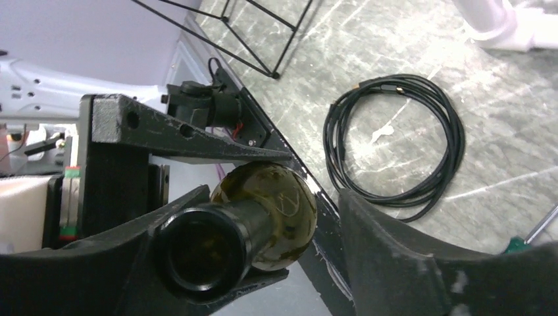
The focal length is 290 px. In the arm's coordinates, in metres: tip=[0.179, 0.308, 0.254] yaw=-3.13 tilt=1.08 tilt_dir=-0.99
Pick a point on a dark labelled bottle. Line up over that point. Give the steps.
Dark labelled bottle: at (262, 182)
Where the gripper would land: (432, 167)
Error right in the picture ≈ -0.021 m
Error up in the picture ≈ 0.002 m
Picture right, in the arm's axes = (cos(yaw), sin(yaw)) = (cos(-3.13), sin(-3.13)) = (-1.000, -0.012)
Picture up, in the arm's axes = (-sin(yaw), cos(yaw)) = (0.012, -1.000)
Move = error right × picture right + error up × picture up = -0.021 × (-1.000, -0.012) + 0.002 × (0.012, -1.000) = (0.021, -0.002) m
Goal = tip + move = (0.179, 0.308) + (0.021, -0.002) = (0.200, 0.306) m
Distance to move = √(0.021² + (-0.002)²) = 0.021 m
Lined up before the move (within 0.02 m)? 0.021 ≥ 0.02, so no
